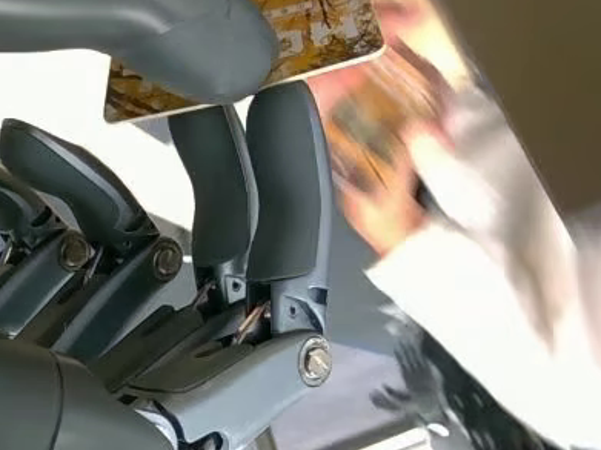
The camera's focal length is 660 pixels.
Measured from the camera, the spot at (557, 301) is 70 centimeters away.
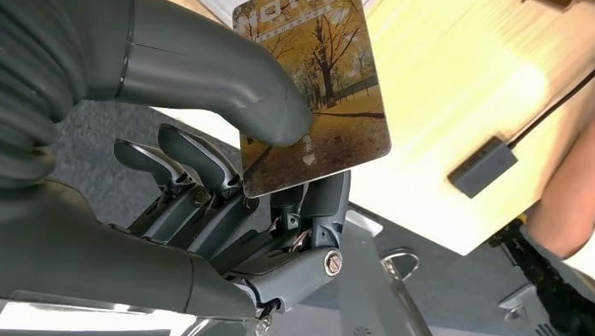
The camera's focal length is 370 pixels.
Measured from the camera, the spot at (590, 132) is 41 centimeters away.
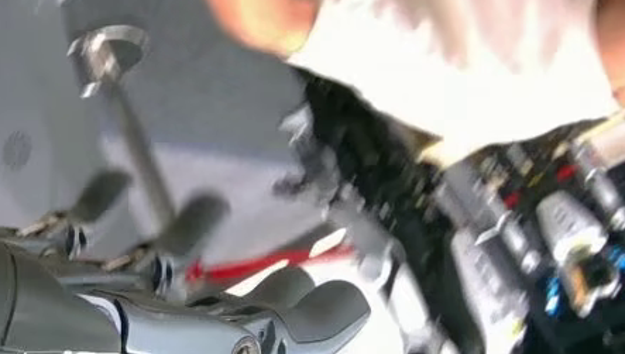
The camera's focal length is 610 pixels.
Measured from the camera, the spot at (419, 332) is 174 centimeters away.
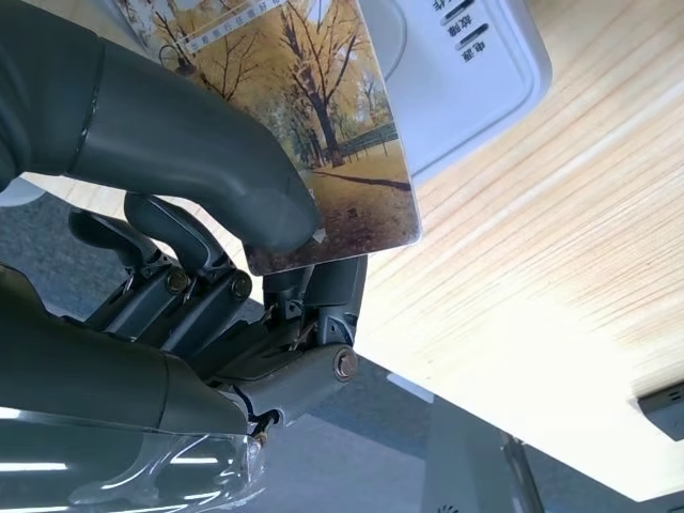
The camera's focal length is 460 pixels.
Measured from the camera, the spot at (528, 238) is 22 centimeters away.
